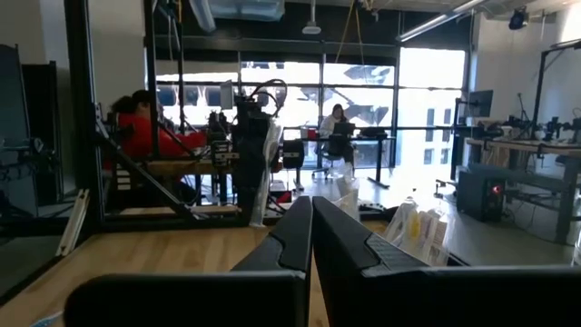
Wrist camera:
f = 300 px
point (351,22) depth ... 4.48 meters
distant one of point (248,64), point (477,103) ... Point (248,64)
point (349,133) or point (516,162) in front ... Point (516,162)
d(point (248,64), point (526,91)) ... 3.73 meters
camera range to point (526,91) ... 3.76 meters
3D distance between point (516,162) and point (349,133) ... 1.99 meters
